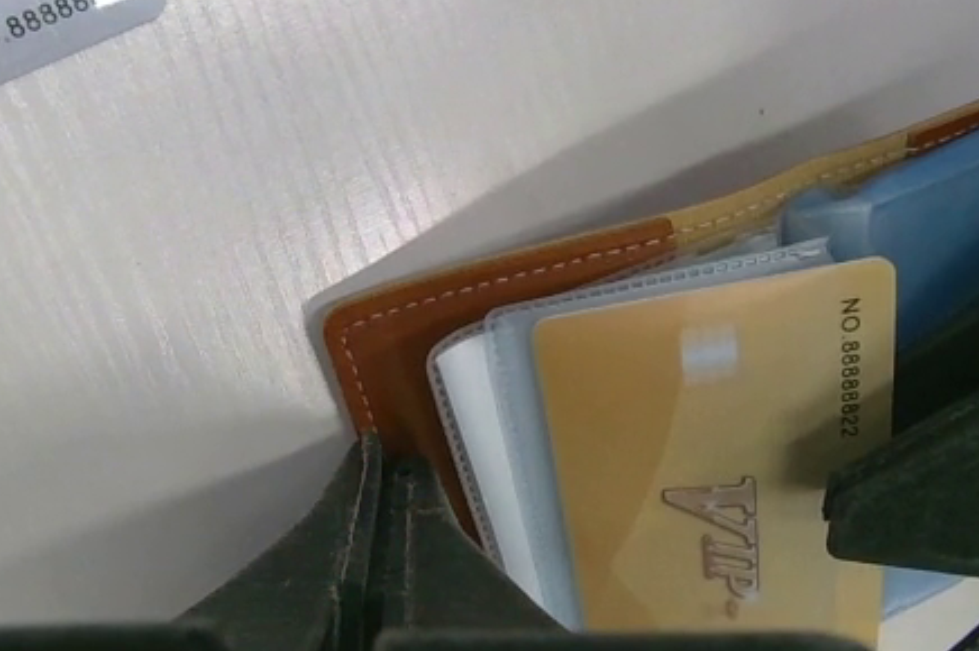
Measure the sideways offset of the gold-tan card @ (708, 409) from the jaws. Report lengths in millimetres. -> right by 48 mm
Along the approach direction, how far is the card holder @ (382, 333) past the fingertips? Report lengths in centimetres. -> approximately 1.3 cm
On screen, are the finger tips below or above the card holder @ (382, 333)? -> below
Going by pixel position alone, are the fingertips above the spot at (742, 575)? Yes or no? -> yes
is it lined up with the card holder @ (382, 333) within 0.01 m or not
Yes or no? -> no
